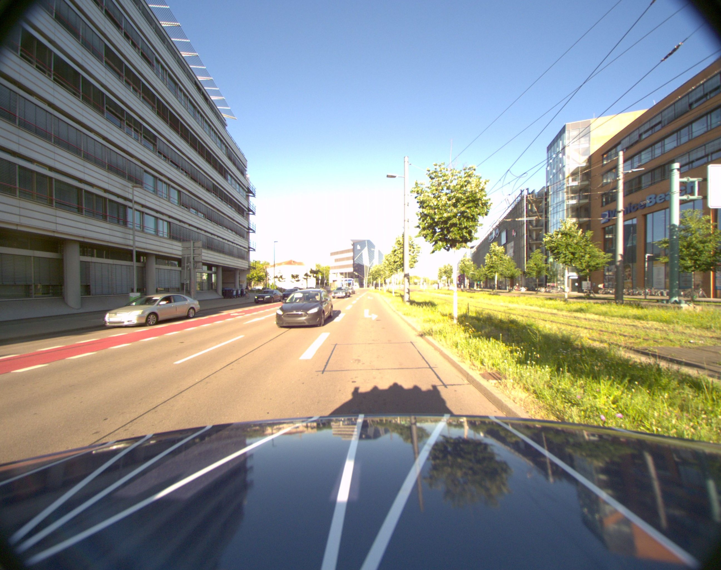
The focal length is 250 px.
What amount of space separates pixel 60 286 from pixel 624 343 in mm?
25730

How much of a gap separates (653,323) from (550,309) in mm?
5998

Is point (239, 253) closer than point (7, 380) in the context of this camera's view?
No

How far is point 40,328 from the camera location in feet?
36.9

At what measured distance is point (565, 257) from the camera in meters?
19.1

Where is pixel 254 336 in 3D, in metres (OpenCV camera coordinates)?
(-3.81, 1.72, 9.00)

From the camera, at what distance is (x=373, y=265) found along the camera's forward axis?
215 feet

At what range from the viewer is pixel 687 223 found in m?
20.8

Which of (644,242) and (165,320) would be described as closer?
(165,320)

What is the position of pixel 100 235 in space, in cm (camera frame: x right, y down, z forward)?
(-1598, -319, 1548)

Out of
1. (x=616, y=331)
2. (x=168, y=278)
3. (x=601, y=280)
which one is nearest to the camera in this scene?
(x=616, y=331)

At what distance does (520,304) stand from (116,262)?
29911 millimetres

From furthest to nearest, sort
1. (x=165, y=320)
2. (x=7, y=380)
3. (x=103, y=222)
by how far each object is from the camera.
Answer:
(x=103, y=222) > (x=165, y=320) > (x=7, y=380)

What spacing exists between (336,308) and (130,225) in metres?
16.5

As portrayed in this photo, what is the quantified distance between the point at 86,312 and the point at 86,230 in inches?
188

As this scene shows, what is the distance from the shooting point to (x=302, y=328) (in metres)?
9.09

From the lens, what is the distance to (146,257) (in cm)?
2018

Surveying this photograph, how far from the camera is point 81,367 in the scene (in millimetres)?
5918

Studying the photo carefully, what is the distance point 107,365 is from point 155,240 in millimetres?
18401

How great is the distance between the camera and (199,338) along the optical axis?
29.6 ft

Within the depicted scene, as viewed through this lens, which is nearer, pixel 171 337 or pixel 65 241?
pixel 171 337

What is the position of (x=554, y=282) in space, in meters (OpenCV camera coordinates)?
(37.08, -1.05, 48.72)

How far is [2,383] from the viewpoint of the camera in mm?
5055
